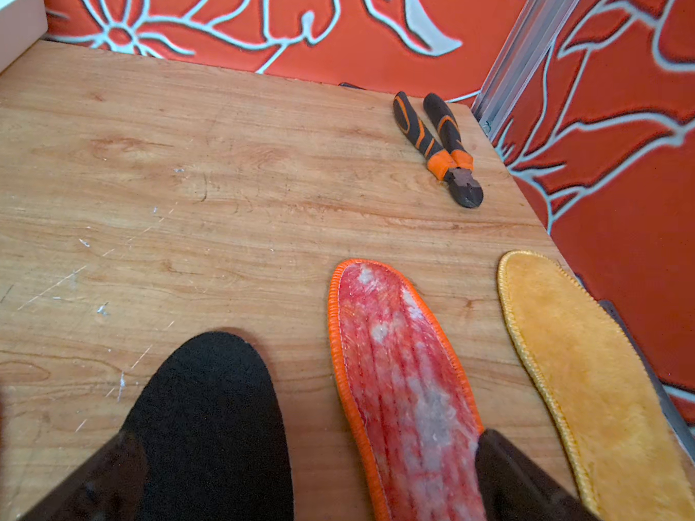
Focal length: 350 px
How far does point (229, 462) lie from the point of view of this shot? About 14.8 centimetres
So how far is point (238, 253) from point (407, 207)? About 14.8 centimetres
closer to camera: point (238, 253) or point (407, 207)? Point (238, 253)
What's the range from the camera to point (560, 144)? About 39.1 centimetres
